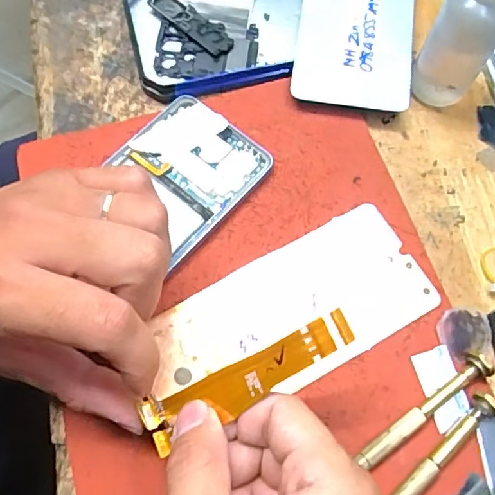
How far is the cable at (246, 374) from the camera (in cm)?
21.1
